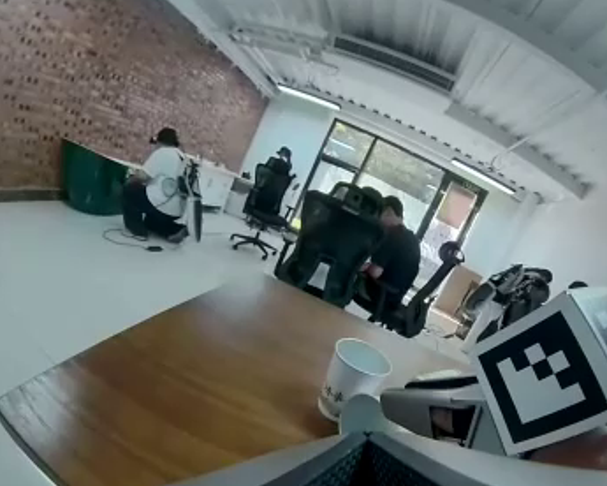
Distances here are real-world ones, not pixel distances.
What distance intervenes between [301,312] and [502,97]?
11.341 ft

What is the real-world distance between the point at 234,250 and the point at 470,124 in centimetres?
346.6

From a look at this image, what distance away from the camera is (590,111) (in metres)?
1.584

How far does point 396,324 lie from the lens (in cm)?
179.2

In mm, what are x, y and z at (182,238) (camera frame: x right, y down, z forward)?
(-1267, -69, 2813)

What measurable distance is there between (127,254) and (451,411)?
8.479 ft

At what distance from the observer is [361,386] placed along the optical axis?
261mm

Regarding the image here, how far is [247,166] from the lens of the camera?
5.380 meters

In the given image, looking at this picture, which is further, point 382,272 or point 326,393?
point 382,272

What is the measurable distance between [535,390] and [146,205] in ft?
10.128

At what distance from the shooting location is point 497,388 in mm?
95

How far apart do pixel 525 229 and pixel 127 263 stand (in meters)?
5.682

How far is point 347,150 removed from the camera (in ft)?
16.242

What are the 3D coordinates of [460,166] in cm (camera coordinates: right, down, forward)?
(252.7, -138.5, 394.8)

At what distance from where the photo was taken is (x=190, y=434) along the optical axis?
21.2 centimetres

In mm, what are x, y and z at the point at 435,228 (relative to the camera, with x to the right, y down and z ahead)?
(2327, -333, 4401)

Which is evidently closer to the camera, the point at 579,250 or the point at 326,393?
the point at 326,393

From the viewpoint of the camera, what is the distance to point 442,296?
4277mm

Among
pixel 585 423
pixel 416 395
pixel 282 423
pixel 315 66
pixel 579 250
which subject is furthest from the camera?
pixel 315 66

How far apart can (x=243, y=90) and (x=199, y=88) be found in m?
1.139

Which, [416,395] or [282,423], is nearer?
[416,395]

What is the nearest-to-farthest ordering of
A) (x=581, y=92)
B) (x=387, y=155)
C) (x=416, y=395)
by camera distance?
(x=416, y=395), (x=581, y=92), (x=387, y=155)

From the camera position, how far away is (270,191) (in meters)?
3.577
